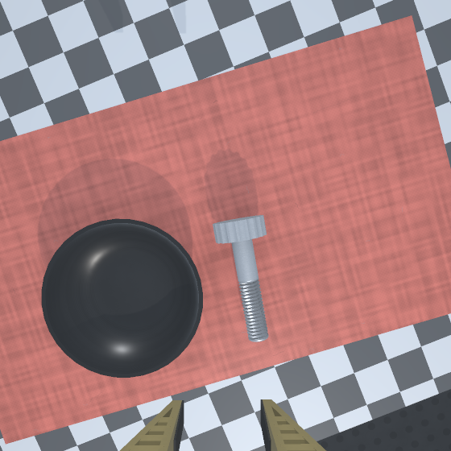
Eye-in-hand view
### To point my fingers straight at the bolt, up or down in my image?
up

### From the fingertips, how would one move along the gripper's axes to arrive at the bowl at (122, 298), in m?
left 0.080 m, up 0.010 m, forward 0.131 m

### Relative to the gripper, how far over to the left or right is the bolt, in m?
right 0.018 m

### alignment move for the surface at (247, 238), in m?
right 0.018 m, up 0.061 m

